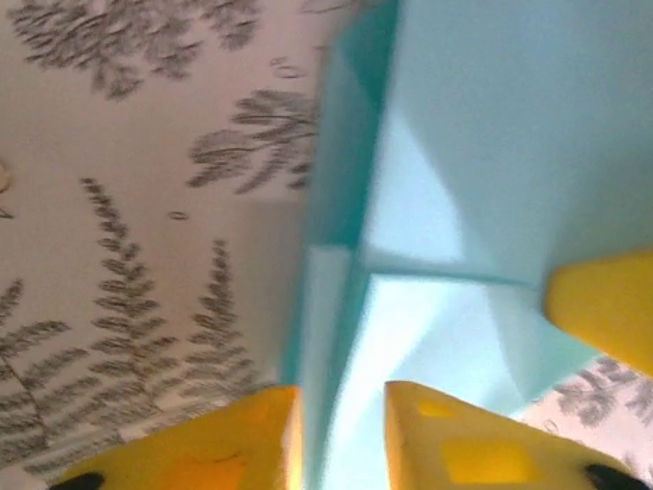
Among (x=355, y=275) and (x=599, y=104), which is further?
(x=599, y=104)

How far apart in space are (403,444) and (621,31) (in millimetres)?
141

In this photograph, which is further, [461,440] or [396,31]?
[396,31]

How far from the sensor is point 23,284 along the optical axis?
0.318 feet

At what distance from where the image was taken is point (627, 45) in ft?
0.501

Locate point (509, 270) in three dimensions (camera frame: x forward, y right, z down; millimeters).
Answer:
(142, 48, 6)

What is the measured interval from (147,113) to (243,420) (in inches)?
2.39

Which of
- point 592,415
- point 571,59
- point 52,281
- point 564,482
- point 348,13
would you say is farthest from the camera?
point 592,415

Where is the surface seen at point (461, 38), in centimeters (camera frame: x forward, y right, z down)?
(12.9, 3.3, -5.0)

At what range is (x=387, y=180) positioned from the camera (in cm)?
12.2

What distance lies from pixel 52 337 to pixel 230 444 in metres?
0.047

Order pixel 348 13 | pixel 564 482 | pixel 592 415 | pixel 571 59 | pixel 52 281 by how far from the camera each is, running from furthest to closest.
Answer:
pixel 592 415 > pixel 571 59 > pixel 348 13 > pixel 52 281 > pixel 564 482

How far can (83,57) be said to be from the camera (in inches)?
3.84

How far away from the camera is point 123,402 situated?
0.353 feet

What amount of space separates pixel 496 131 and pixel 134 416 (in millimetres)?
106

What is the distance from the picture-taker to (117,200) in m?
0.103

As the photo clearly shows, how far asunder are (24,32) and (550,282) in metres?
0.133

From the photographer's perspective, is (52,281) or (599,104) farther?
(599,104)

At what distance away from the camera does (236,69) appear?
112 mm

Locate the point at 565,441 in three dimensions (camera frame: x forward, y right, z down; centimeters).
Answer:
(7.1, 3.1, 2.5)

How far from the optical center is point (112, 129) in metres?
0.101

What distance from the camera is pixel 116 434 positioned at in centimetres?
10.8
